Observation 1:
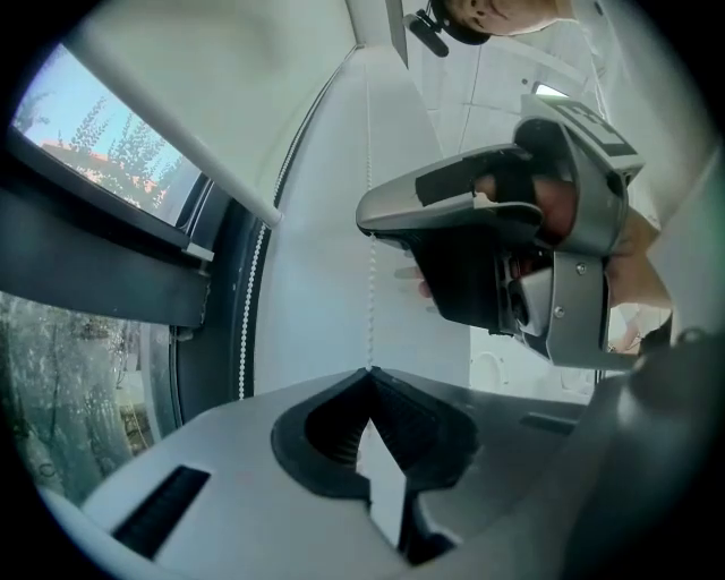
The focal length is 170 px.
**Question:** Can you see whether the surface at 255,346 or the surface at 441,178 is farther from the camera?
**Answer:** surface at 255,346

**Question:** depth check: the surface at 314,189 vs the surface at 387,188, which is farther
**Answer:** surface at 314,189

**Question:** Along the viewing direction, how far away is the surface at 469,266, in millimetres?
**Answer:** 112

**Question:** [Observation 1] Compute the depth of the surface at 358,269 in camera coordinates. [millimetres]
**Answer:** 172

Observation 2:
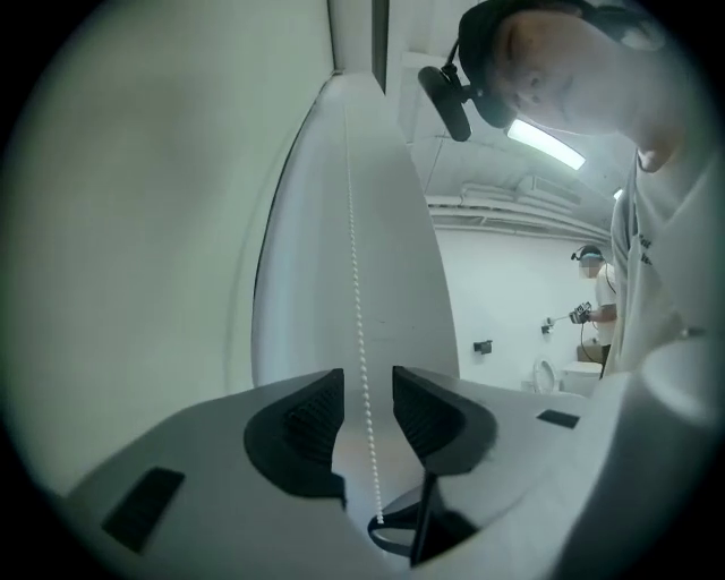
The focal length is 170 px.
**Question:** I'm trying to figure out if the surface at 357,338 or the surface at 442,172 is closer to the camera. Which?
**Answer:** surface at 357,338

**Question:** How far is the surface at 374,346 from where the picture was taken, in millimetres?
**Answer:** 170

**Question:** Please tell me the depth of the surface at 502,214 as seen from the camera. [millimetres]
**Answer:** 1615

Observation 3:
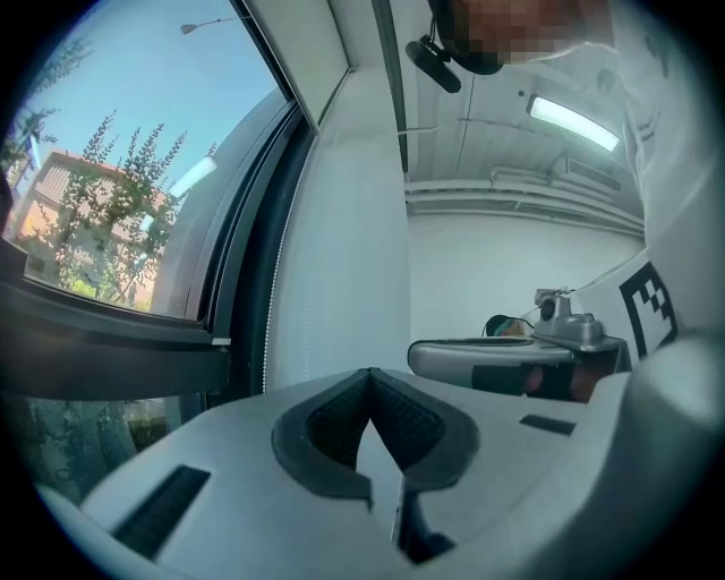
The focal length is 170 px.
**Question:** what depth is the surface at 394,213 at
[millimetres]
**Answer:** 264

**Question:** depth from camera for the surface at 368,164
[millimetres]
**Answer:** 309

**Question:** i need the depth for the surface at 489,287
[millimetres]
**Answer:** 1549

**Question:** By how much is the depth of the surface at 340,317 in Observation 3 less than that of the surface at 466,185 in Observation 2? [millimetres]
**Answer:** 1389

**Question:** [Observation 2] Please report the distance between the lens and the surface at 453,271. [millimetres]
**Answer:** 1812

